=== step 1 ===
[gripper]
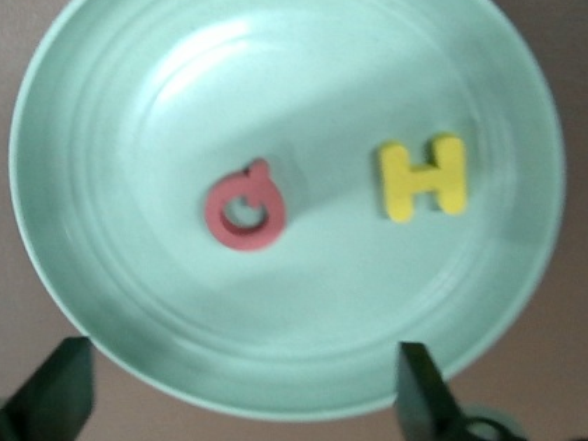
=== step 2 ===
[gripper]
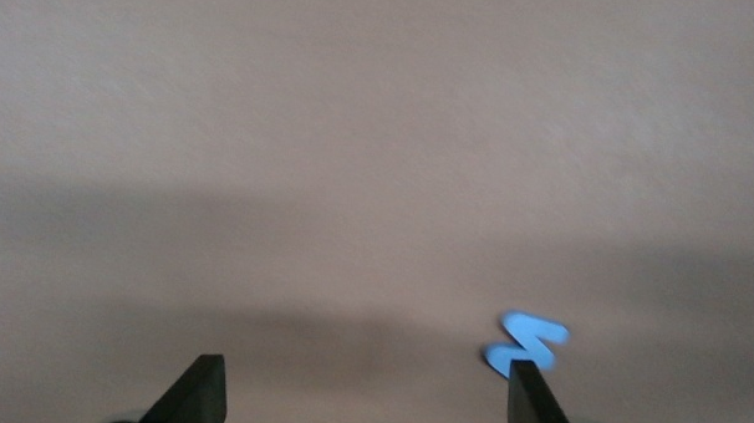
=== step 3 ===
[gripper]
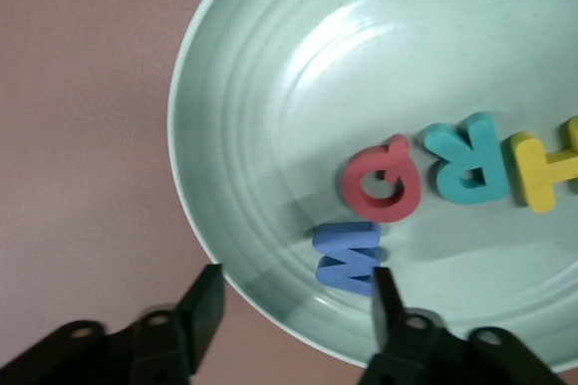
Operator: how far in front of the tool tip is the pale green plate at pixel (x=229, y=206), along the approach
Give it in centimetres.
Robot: 2.0 centimetres
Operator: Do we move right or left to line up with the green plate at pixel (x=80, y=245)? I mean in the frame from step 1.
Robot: left
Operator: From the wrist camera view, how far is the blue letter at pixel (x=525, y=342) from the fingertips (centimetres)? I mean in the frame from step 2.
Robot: 10.9 centimetres
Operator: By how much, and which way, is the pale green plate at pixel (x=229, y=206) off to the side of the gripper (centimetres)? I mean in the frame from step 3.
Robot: 3.3 centimetres left
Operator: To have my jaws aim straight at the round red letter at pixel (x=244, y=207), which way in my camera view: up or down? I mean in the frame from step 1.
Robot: up
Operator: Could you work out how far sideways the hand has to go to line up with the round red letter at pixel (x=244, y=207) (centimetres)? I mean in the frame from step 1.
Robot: 0.4 centimetres left
